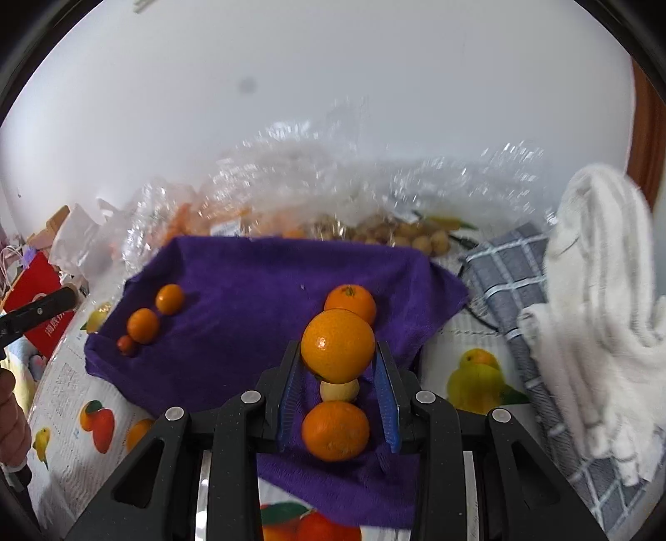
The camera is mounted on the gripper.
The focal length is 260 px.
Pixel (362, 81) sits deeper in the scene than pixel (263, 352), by 34 millimeters.
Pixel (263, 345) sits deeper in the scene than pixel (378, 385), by 115 millimeters.
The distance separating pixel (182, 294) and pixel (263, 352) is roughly 127 millimeters.
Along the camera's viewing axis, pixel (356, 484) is 105 millimeters out.
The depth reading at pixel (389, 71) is 225 millimeters.
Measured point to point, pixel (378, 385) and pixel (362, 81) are 322 millimeters apart.
